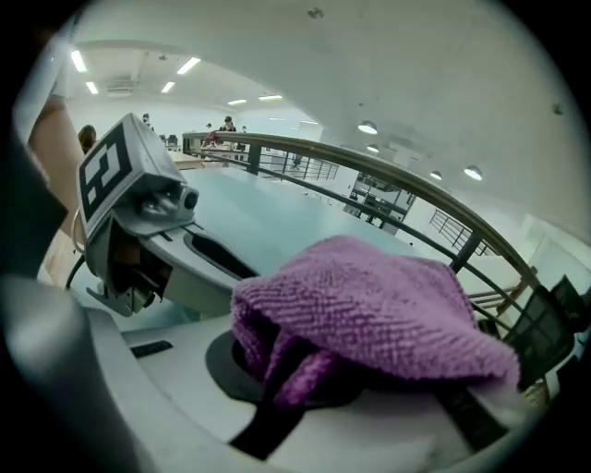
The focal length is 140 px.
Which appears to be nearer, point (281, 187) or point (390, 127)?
point (281, 187)

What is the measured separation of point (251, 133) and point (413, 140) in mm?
5645

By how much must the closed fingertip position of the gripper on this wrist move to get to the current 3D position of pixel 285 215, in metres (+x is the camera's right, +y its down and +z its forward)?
(-0.028, -0.110, 0.330)

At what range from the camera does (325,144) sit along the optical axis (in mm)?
630

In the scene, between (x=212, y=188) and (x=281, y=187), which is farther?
(x=281, y=187)

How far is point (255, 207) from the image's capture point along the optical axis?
0.435 m

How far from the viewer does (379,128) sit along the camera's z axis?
3.696 meters

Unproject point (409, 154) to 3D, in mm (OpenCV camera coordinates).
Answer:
(4200, -2947, 3928)

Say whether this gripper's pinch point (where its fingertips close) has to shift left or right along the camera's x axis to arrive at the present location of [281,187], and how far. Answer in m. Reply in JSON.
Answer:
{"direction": "left", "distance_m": 0.073}

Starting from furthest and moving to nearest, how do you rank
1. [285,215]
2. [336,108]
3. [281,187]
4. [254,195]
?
[336,108] → [281,187] → [254,195] → [285,215]

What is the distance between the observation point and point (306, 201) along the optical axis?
0.603 m

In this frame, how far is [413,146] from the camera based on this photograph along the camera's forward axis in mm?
3657

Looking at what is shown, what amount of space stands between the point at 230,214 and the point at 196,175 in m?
0.465

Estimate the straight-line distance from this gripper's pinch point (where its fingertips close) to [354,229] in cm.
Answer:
43.8

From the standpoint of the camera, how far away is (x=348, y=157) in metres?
0.591

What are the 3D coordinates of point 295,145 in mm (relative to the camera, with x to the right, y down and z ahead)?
(-4, -488, 695)

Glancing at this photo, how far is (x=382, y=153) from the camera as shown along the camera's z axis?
459.4cm

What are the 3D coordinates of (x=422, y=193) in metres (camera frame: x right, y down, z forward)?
(0.552, -0.177, 0.476)

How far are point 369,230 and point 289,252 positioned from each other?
0.377 metres

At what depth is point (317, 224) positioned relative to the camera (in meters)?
0.444

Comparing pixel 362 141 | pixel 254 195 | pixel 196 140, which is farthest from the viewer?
pixel 362 141

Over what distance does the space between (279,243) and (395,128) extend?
5.590 metres

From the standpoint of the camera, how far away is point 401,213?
572.2cm

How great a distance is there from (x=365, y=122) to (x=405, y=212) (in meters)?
4.973

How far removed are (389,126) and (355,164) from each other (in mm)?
4984

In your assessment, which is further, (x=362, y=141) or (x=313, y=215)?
(x=362, y=141)
